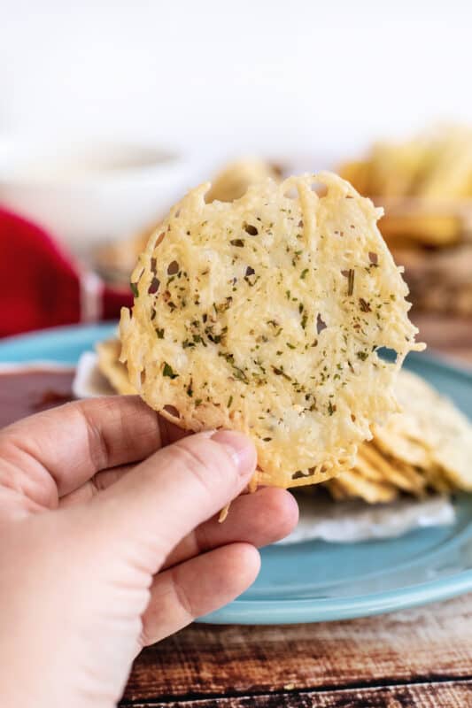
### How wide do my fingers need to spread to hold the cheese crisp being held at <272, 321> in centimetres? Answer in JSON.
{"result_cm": 8.0}

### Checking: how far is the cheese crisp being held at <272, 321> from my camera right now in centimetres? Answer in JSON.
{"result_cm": 33.8}

